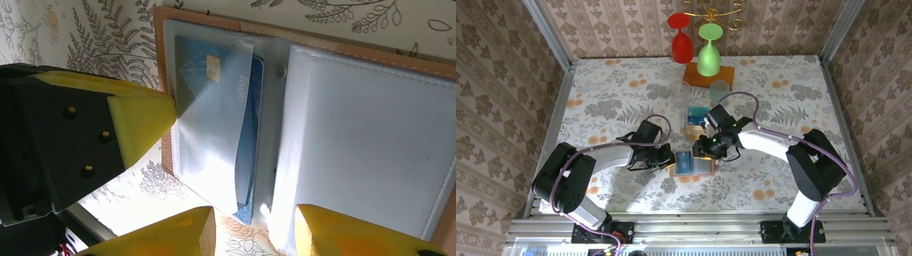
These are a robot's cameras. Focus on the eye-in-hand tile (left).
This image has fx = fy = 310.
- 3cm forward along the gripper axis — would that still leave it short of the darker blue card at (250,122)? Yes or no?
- yes
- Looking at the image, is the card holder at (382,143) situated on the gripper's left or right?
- right
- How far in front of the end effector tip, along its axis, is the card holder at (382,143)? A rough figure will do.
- 2cm
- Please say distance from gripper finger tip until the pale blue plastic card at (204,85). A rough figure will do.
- 8cm
